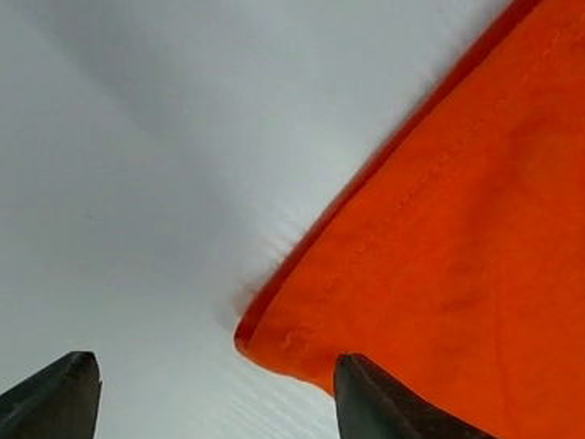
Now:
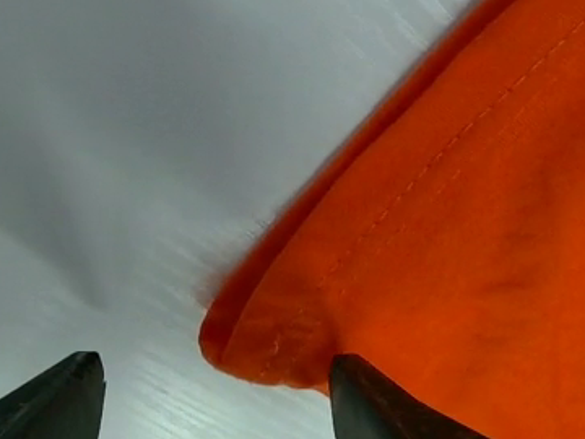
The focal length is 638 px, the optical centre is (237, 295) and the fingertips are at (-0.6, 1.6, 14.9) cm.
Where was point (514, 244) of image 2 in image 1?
[458, 274]
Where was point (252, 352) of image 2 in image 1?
[270, 342]
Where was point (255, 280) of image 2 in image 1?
[274, 291]
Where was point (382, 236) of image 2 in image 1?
[363, 264]
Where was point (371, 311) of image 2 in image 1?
[358, 320]
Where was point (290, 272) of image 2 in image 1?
[298, 286]
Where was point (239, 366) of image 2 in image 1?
[260, 353]
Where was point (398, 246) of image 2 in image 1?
[375, 272]
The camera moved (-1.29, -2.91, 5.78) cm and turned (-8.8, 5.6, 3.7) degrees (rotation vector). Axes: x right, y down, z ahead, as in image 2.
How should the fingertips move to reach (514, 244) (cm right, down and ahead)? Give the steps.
Match in image 1: (458, 274)
Lens distortion: small
With the camera's turn undone = (458, 274) rotated by (8.8, -5.6, -3.7) degrees = (389, 164)
Parallax in x = 389 − 514 = -125 px
Pixels from centre = 389 − 237 = 152 px
Depth = (focal length × move right − pixels from centre × move ahead) ÷ parallax = (638 × (-1.29) − 152 × 5.78) ÷ (-125) = (-823.02 − 878.56) ÷ (-125) = -1701.58 ÷ (-125) = 13.6 cm
Right of the camera = (x − centre x) × depth ÷ focal length = (514 − 237) × 13.6 ÷ 638 = 5.9 cm
Down from the camera = (y − centre y) × depth ÷ focal length = (244 − 295) × 13.6 ÷ 638 = -1.1 cm
Offset = (right, down, depth) − fingertips = (5.9, -1.1, 13.6) − (-0.6, 1.6, 14.9) = (6.5, -2.7, -1.3) cm
Between the fingers? no
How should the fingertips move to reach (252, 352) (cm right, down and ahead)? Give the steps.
Match in image 1: (270, 342)
Lens distortion: small
With the camera's turn undone = (270, 342) rotated by (8.8, -5.6, -3.7) degrees = (207, 244)
Parallax in y = 244 − 352 = -108 px
Pixels from centre = 244 − 295 = -51 px
Depth = (focal length × move down − pixels from centre × move ahead) ÷ parallax = (638 × (-2.91) − (-51) × 5.78) ÷ (-108) = (-1856.58 − (-294.78)) ÷ (-108) = -1561.8 ÷ (-108) = 14.5 cm
Right of the camera = (x − centre x) × depth ÷ focal length = (252 − 237) × 14.5 ÷ 638 = 0.3 cm
Down from the camera = (y − centre y) × depth ÷ focal length = (352 − 295) × 14.5 ÷ 638 = 1.3 cm
Offset = (right, down, depth) − fingertips = (0.3, 1.3, 14.5) − (-0.6, 1.6, 14.9) = (0.9, -0.3, -0.4) cm
Between the fingers? yes
